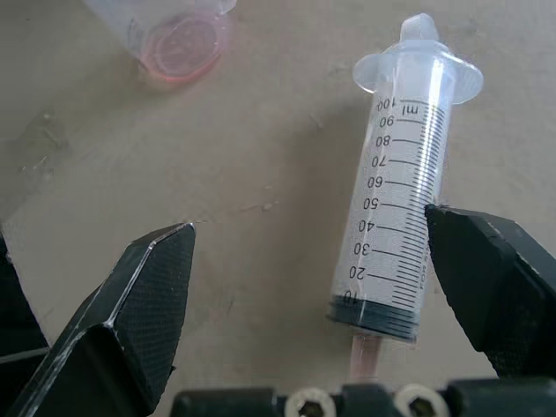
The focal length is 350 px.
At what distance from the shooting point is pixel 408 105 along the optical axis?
0.460ft

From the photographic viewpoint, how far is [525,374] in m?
0.062

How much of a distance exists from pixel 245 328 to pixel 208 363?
0.020 meters

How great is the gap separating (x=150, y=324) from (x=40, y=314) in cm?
13.0

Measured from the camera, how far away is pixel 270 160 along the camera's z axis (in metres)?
0.170

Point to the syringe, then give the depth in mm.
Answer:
(397,178), 131 mm

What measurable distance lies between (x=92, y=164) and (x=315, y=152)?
12.4cm

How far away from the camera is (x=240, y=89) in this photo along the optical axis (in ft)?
0.625

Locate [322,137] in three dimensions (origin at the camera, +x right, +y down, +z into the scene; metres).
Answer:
(0.021, -0.034, 0.167)

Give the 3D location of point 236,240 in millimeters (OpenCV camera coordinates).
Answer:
(-19, 15, 158)

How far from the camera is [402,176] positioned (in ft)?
0.429

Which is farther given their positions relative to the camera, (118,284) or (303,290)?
(303,290)

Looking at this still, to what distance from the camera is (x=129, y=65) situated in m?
0.212

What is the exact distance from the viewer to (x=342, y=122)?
0.551 feet

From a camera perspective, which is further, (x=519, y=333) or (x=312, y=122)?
(x=312, y=122)

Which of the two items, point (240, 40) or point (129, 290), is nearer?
point (129, 290)

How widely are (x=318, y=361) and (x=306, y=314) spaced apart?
0.018 metres

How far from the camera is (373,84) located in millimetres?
162
